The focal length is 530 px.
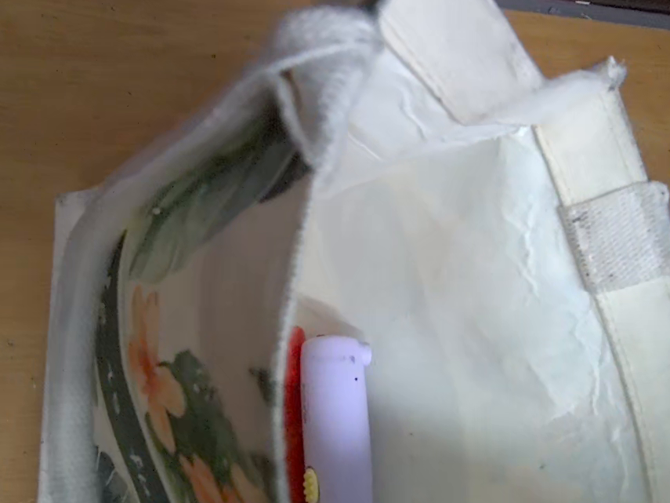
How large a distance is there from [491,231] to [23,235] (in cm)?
29.4

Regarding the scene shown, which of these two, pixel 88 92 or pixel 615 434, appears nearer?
pixel 615 434

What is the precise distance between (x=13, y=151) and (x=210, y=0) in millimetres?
204

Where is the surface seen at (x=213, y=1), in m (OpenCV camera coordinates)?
(-0.107, -0.202, 0.445)

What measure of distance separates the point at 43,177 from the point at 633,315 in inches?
14.02

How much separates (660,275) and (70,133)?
1.198ft

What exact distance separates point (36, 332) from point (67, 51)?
0.674 feet

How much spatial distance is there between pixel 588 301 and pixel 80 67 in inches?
14.59

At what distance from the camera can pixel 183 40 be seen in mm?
424

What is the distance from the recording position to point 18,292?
1.054 feet

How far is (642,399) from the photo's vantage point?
0.24 m

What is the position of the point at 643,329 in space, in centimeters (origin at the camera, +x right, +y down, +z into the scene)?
(12.8, 3.1, 23.8)

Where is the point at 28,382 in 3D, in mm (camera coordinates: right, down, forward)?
(-192, 76, 308)

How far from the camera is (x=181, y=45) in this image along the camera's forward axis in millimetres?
422

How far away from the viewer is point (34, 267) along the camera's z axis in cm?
33.0

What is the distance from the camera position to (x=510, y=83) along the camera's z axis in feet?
0.69

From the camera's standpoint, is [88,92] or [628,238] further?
[88,92]

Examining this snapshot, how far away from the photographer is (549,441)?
24.0cm

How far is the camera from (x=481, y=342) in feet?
0.79

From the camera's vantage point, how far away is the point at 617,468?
23.9 centimetres
